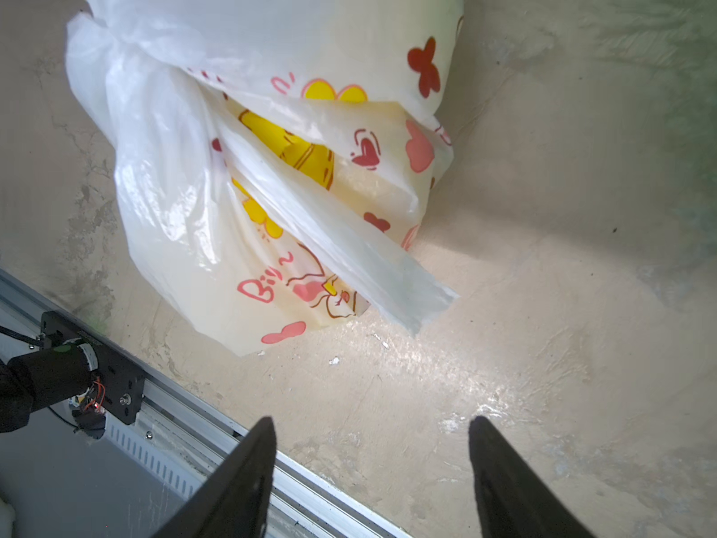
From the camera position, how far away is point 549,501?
0.062 meters

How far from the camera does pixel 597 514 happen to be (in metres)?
0.207

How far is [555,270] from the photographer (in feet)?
0.655

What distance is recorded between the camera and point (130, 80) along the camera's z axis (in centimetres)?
11.0

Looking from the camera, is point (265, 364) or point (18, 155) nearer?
point (265, 364)

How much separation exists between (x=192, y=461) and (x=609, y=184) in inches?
18.60

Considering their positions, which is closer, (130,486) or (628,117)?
(628,117)

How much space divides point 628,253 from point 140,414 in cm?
52.1

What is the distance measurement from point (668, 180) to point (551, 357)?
124mm

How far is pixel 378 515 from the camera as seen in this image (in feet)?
0.901

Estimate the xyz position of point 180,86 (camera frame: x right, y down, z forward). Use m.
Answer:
(-0.060, -0.058, 0.105)

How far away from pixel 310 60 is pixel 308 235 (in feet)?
0.175

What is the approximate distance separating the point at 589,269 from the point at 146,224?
0.246m

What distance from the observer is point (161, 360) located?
370 millimetres

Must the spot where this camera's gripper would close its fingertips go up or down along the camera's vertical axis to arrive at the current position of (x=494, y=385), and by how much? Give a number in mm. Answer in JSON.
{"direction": "down", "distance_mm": 32}

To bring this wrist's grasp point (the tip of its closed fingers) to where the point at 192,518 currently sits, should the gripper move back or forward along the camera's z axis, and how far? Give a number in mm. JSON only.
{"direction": "back", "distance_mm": 34}

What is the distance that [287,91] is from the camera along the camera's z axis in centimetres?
10.0

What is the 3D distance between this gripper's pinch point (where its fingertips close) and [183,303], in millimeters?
97

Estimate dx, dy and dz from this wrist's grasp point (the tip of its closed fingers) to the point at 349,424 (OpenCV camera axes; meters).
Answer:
(-0.013, 0.082, 0.181)

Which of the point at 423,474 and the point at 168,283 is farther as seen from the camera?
the point at 423,474

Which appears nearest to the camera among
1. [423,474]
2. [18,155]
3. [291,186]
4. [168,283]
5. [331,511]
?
[291,186]

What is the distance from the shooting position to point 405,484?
261mm

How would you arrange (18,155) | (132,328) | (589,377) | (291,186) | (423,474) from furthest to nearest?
(18,155), (132,328), (423,474), (589,377), (291,186)

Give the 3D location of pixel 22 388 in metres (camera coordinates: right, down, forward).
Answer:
(-0.365, 0.120, 0.347)

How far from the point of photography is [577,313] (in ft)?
0.647

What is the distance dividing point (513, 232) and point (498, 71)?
102 mm

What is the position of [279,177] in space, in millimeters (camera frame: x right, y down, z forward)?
(-27, -29, 104)
